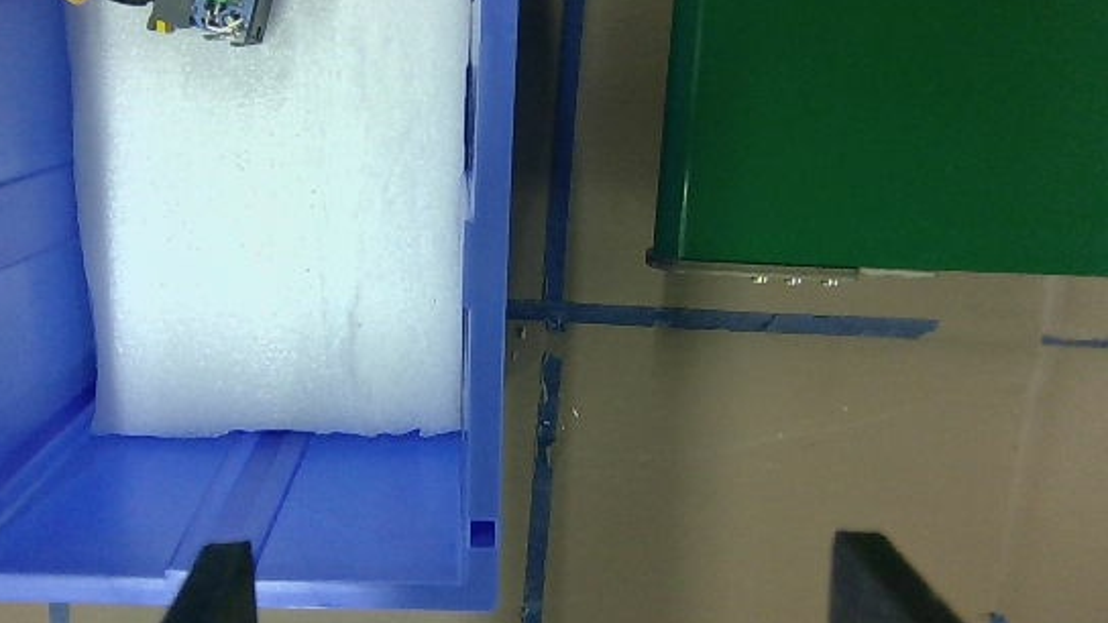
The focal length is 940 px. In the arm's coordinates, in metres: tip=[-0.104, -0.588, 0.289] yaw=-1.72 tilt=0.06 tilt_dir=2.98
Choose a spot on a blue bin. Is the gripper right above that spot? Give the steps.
Blue bin: pixel (37, 507)
Spot straight below the gripper: (499, 312)
Gap right in the picture ≈ -0.179 m
Gap up in the picture ≈ -0.088 m
Picture right, in the arm's axes = (cos(yaw), sin(yaw)) = (cos(-1.72), sin(-1.72)) = (-0.149, -0.989)
Picture up, in the arm's axes = (-sin(yaw), cos(yaw)) = (0.989, -0.149)
Move = gap right * picture right + gap up * picture up = -0.179 * (-0.149, -0.989) + (-0.088) * (0.989, -0.149) = (-0.060, 0.190) m
Target = tip + move = (-0.104, -0.588) + (-0.060, 0.190) = (-0.164, -0.398) m
Distance to move = sqrt((-0.060)^2 + 0.190^2) = 0.199 m
Lined up (within 0.02 m)? 0.199 >= 0.02, so no
